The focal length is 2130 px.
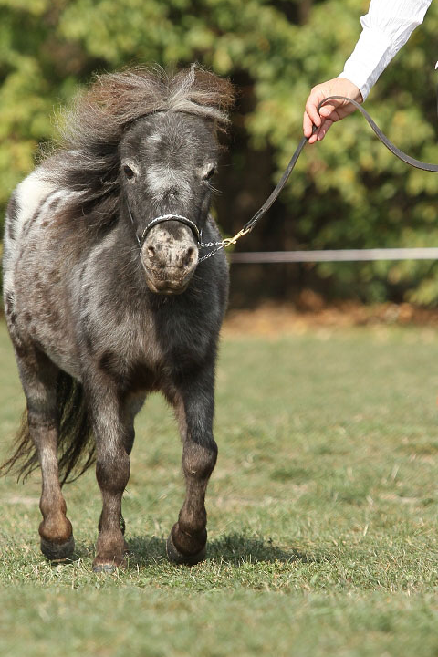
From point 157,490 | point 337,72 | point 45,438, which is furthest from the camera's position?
point 337,72

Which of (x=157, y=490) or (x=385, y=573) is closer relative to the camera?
(x=385, y=573)

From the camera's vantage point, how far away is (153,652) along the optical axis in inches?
242

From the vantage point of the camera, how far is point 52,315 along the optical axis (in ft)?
36.4

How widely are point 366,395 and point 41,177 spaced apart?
10122 millimetres

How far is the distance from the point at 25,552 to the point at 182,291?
7.89 ft

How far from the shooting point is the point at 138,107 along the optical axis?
9.74 meters

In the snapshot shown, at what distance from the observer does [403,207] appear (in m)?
38.9

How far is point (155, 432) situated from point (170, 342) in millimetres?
8577

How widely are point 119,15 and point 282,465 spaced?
71.3 ft

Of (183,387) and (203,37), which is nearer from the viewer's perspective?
(183,387)

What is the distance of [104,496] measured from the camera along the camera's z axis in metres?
9.82

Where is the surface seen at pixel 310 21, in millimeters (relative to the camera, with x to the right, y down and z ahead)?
(1587, -5313, 36863)

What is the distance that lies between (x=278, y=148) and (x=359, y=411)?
69.9ft

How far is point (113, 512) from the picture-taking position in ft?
32.2

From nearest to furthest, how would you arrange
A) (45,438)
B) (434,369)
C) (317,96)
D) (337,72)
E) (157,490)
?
(317,96) < (45,438) < (157,490) < (434,369) < (337,72)

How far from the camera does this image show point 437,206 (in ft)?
123

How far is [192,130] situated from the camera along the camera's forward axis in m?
9.50

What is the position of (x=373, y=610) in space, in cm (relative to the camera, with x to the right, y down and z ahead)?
(52, 95, 718)

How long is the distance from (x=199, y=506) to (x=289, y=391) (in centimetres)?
1298

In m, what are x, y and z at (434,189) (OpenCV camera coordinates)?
(3.67, -2.37, 36.25)

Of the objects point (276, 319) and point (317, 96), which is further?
point (276, 319)

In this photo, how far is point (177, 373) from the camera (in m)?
9.58
